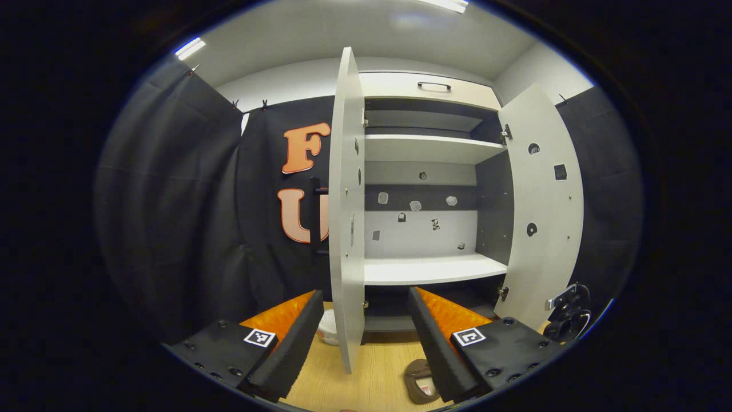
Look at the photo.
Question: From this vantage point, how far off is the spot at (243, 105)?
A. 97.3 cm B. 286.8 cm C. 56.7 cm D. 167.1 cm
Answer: A. 97.3 cm

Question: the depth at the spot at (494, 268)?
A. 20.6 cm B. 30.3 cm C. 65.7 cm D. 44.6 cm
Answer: D. 44.6 cm

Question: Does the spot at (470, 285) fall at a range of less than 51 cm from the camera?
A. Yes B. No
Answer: B. No

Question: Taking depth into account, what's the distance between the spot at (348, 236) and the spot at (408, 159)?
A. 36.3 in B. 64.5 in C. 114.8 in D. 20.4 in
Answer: D. 20.4 in

